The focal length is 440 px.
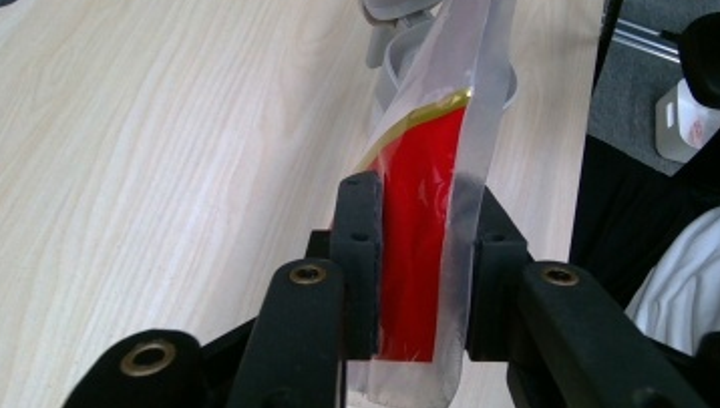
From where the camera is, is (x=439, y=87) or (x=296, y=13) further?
(x=296, y=13)

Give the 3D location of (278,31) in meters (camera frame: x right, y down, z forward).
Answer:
(-0.070, -0.150, 0.385)

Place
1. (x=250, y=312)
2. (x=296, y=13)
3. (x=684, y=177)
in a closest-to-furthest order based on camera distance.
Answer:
(x=250, y=312), (x=296, y=13), (x=684, y=177)

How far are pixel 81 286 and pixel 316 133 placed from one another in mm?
198

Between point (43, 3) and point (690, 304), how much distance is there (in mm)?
591

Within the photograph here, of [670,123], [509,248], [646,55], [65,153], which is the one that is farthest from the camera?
[646,55]

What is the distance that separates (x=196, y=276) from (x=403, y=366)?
0.251 m

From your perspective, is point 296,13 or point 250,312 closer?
point 250,312

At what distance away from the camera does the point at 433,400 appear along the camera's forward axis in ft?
0.301

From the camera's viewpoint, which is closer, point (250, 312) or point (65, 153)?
point (250, 312)

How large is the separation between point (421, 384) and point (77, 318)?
0.289 m

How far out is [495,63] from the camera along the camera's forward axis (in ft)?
0.301

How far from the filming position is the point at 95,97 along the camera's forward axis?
35.2 centimetres

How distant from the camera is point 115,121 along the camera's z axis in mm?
346

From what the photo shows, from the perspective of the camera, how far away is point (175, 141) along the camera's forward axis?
1.129 feet

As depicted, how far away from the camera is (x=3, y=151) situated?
0.332m

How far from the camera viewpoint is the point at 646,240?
1.363ft

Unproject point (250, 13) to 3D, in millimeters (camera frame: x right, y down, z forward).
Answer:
(-95, -167, 389)

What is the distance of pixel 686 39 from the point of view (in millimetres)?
358

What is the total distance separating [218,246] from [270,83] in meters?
0.141

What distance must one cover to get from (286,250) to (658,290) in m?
0.318

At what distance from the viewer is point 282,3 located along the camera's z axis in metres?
0.395

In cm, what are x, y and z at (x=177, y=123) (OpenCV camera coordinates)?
(-14.2, -6.3, 34.9)
